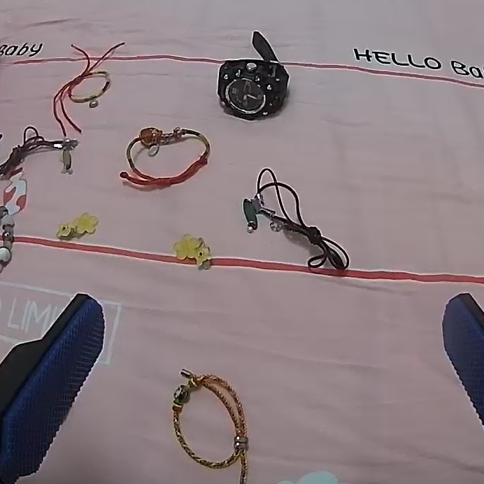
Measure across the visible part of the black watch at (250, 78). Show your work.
True span ≈ 6.3 cm
Edges: (232, 60), (280, 108)
Span in the image = √((280 − 232)² + (108 − 60)²) = 68 px
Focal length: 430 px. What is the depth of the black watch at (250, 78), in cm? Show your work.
Depth = focal length × true span ÷ span in the image = 430 × 6.3 ÷ 68 = 39.8 cm
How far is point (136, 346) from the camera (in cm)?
26.5
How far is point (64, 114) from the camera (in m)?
0.400
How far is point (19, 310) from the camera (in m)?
0.276
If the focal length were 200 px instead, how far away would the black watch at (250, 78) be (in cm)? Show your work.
Depth = focal length × true span ÷ span in the image = 200 × 6.3 ÷ 68 = 18.5 cm
